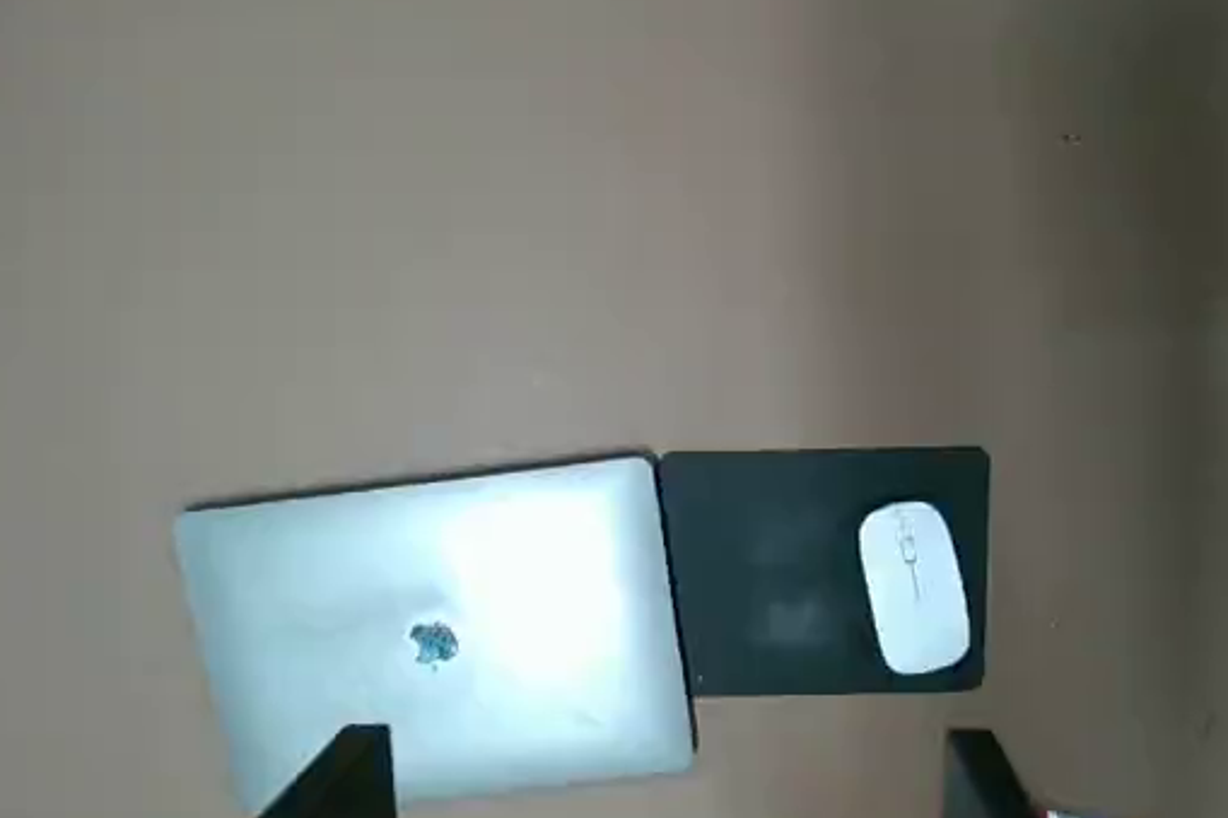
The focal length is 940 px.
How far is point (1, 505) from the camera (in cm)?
58.8
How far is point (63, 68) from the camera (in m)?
0.544
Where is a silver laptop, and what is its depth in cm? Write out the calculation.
Location: (488, 616)
Edges: (205, 668), (673, 611)
Size in the image = sqrt((673 - 205)^2 + (668 - 611)^2) = 471 px
Physical size ≈ 30.4 cm
Distance from the camera = focal length * physical size / size in the image = 940 * 30.4 / 471 = 60.7 cm
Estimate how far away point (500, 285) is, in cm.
56.8
